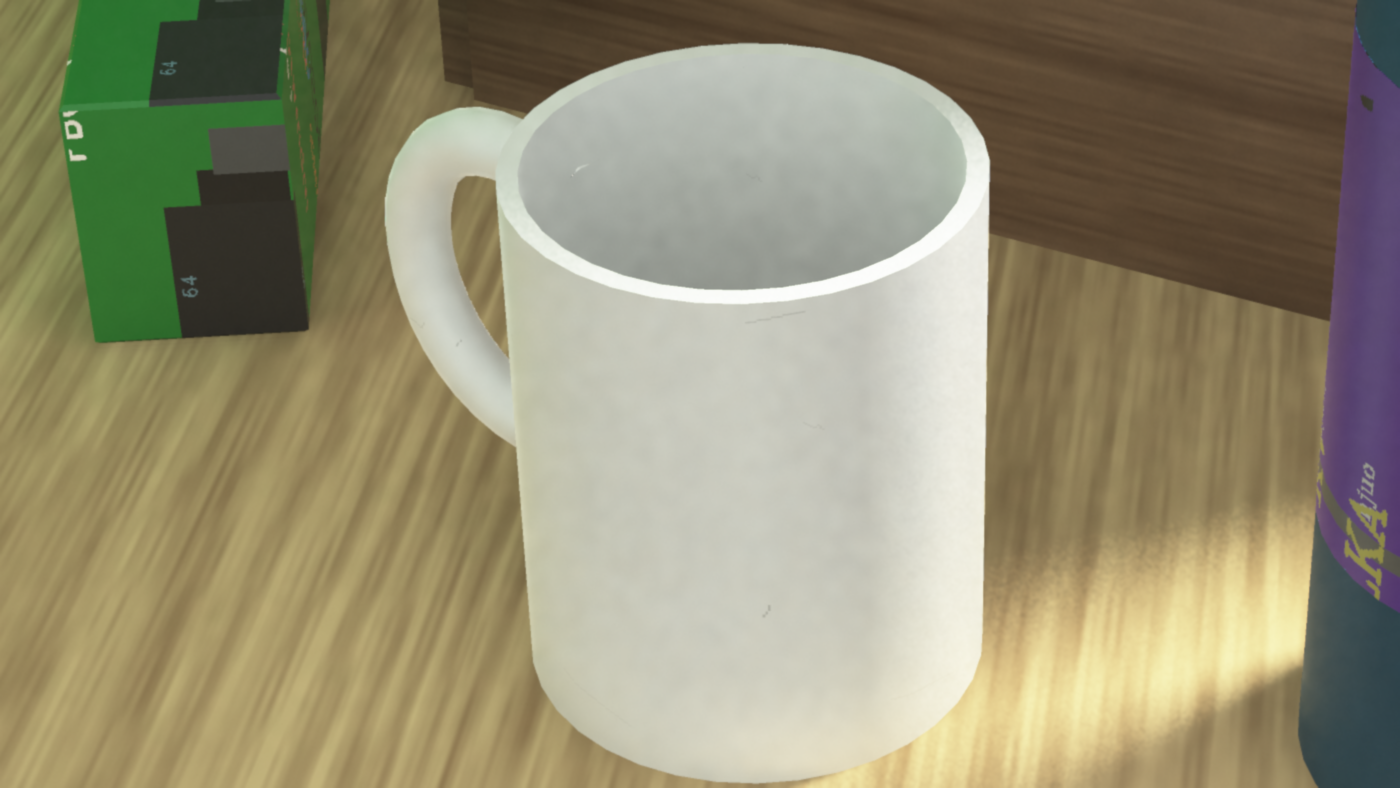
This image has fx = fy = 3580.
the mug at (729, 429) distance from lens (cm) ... 46.9
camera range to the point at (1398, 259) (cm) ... 44.1
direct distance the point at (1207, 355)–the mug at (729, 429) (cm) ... 14.2
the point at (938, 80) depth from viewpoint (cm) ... 60.6
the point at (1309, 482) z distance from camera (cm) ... 55.7
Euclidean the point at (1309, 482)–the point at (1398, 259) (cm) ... 12.0
